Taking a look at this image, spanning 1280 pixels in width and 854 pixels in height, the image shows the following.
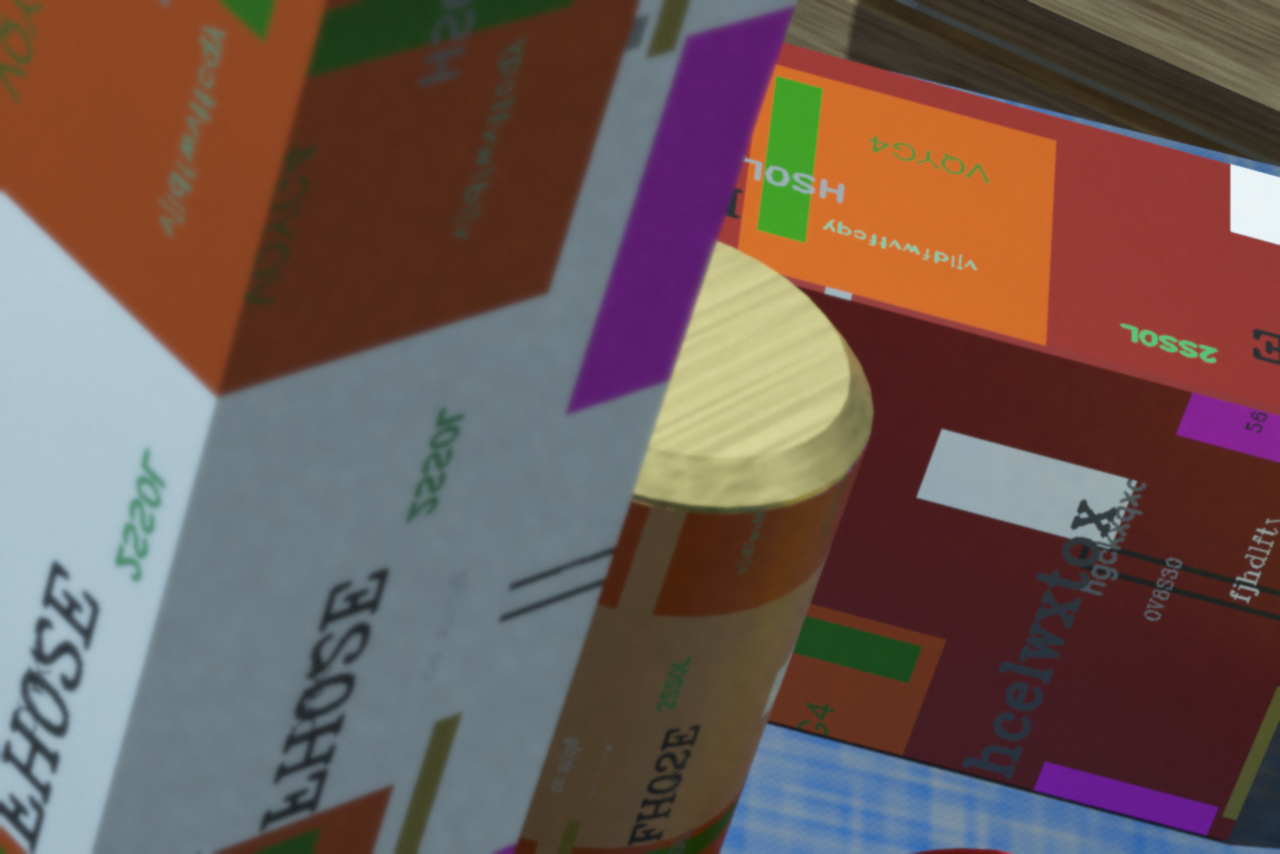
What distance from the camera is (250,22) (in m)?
0.454

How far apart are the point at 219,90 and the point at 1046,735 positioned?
15.96 inches

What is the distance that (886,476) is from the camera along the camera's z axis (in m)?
0.823

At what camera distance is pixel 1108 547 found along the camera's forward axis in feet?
2.712

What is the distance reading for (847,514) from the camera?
827mm

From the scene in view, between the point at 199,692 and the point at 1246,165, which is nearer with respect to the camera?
the point at 199,692

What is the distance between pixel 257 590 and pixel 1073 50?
1391 millimetres

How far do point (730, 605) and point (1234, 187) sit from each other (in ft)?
0.649

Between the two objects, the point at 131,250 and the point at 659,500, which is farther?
the point at 659,500

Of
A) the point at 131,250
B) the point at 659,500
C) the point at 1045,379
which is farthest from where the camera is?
the point at 1045,379

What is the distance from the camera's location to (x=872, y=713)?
0.848 meters

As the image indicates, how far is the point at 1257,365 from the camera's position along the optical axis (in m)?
0.818

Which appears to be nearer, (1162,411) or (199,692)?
(199,692)

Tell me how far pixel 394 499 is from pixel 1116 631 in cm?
35.1

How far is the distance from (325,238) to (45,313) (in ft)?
0.100

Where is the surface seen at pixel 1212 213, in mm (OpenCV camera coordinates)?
(83, -31, 846)

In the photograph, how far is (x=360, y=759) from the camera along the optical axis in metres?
0.519

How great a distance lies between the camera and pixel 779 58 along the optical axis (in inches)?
33.40

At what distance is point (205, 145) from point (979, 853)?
1.034 ft

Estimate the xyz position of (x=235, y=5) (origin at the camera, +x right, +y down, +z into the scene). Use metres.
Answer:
(-0.031, -0.033, 0.455)

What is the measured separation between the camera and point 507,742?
0.534 meters

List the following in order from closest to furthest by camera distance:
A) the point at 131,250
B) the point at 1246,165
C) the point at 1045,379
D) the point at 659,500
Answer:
the point at 131,250
the point at 659,500
the point at 1045,379
the point at 1246,165

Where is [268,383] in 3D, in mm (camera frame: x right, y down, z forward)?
(-30, -4, 473)
